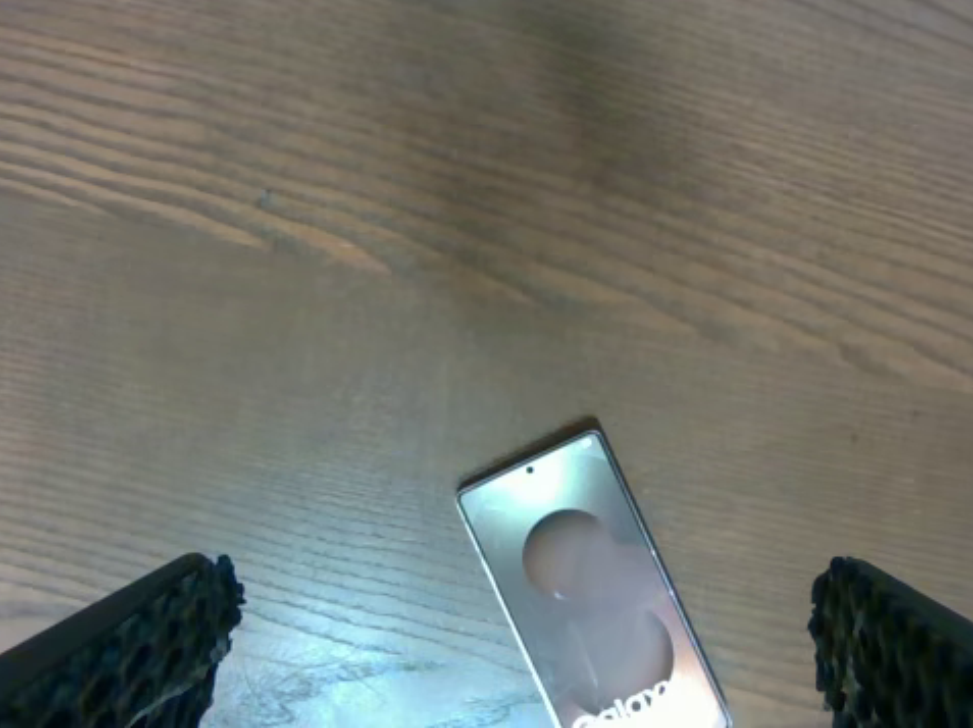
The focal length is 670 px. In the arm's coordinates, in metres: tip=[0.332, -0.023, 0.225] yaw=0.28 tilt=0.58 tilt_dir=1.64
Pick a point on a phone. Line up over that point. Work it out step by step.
Phone: at (582, 586)
Going straight down, the gripper lands at: (461, 480)
Gap right in the picture ≈ 0.061 m
Gap up in the picture ≈ -0.052 m
Picture right, in the arm's axes = (cos(yaw), sin(yaw)) = (cos(0.28), sin(0.28)) = (0.961, 0.276)
Picture up, in the arm's axes = (-sin(yaw), cos(yaw)) = (-0.276, 0.961)
Move = gap right × picture right + gap up × picture up = 0.061 × (0.961, 0.276) + (-0.052) × (-0.276, 0.961) = (0.073, -0.033) m
Target = tip + move = (0.332, -0.023) + (0.073, -0.033) = (0.405, -0.056) m
Length of the move = √(0.073² + (-0.033)²) = 0.080 m
Lined up before the move (within 0.02 m)? 0.080 ≥ 0.02, so no
